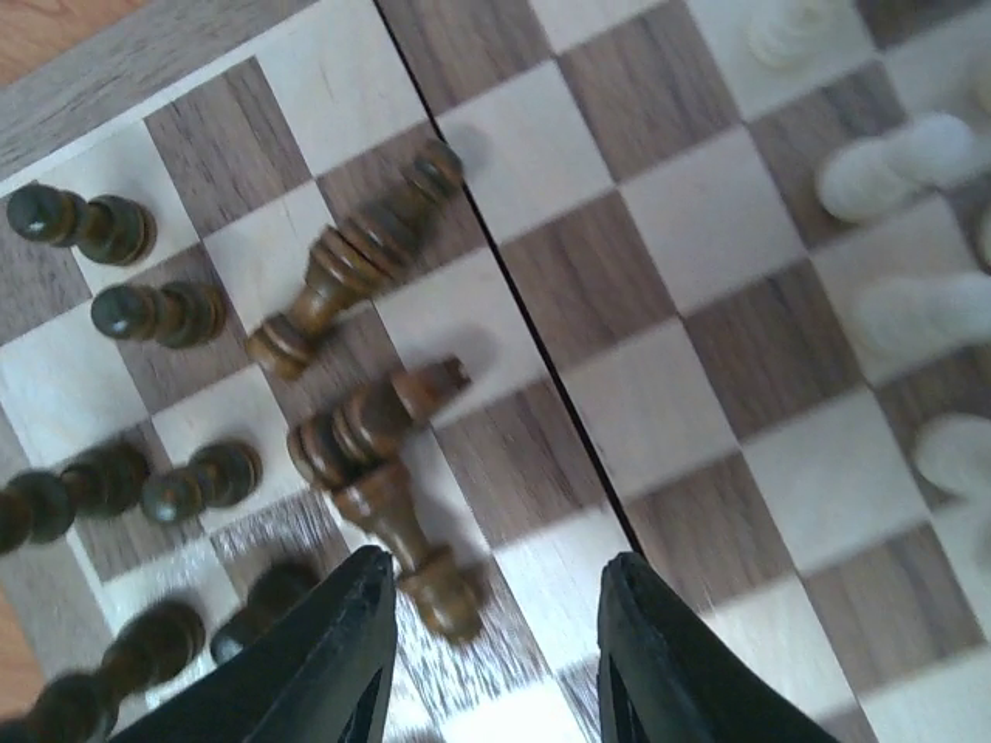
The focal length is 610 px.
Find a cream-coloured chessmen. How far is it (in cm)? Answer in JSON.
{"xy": [872, 174], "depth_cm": 11.3}
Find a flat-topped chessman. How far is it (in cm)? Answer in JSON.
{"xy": [366, 254], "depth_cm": 11.8}
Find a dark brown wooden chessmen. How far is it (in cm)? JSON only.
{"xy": [222, 472], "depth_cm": 12.6}
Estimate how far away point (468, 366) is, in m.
0.133
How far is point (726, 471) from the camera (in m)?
0.129
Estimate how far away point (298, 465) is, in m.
0.121
